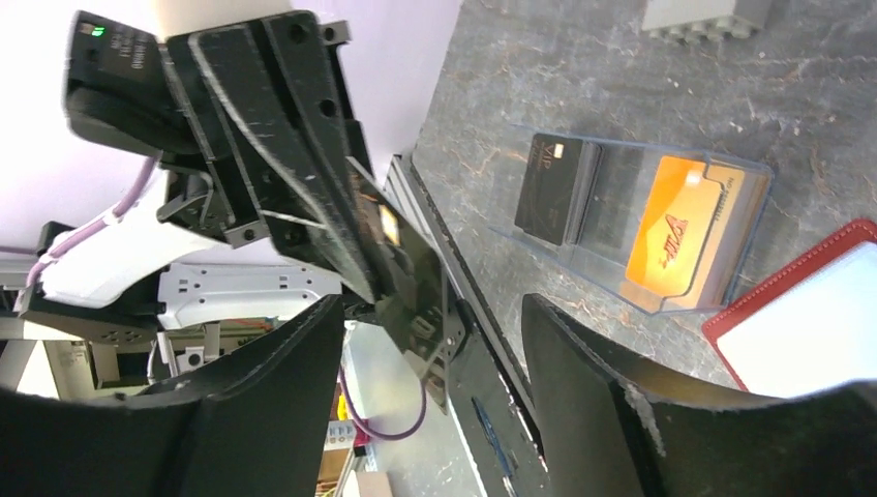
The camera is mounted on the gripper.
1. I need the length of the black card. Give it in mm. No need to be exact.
86 mm
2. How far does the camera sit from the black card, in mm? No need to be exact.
372 mm
